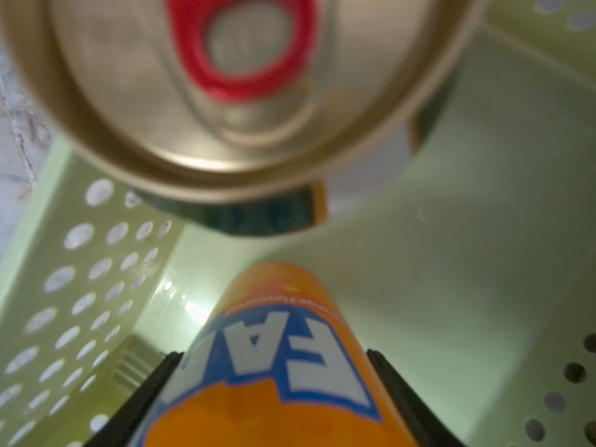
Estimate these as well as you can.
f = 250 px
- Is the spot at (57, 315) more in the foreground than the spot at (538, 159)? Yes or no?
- Yes
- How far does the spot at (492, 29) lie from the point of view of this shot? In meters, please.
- 0.13 m
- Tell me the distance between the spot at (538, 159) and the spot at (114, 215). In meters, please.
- 0.19 m
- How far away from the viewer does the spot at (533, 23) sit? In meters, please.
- 0.13 m
